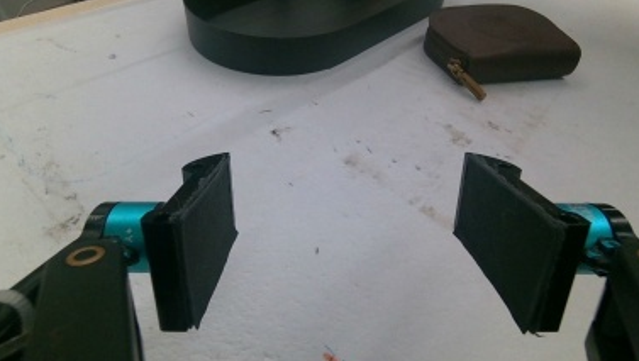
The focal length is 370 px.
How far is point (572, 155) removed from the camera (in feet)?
0.765

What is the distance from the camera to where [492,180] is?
0.309 ft

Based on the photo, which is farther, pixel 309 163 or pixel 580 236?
pixel 309 163

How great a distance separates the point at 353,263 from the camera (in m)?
0.171

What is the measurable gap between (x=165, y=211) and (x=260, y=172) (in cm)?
13.0

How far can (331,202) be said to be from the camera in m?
0.194

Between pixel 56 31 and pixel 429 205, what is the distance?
0.331 metres

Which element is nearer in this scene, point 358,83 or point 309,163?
point 309,163

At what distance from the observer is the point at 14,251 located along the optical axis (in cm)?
16.3

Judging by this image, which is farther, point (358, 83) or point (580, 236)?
point (358, 83)

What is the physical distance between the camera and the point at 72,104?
23.8 centimetres

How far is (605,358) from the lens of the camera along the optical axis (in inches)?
2.80

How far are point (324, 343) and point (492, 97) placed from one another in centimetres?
21.9

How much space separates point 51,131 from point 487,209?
24.2cm

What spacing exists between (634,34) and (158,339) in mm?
484

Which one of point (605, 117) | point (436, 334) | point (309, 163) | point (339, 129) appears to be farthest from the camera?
point (605, 117)

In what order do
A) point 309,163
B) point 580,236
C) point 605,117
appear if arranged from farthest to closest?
point 605,117 > point 309,163 > point 580,236

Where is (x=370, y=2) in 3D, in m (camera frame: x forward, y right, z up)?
(0.380, 0.053, 0.186)

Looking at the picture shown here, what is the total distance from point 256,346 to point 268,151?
0.111 metres

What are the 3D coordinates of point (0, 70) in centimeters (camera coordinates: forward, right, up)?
(25.9, -23.0, 8.0)

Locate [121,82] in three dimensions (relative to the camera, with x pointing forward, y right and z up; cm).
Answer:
(25.8, -14.1, 7.0)

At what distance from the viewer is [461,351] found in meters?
0.147

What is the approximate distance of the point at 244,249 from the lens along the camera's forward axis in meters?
0.172
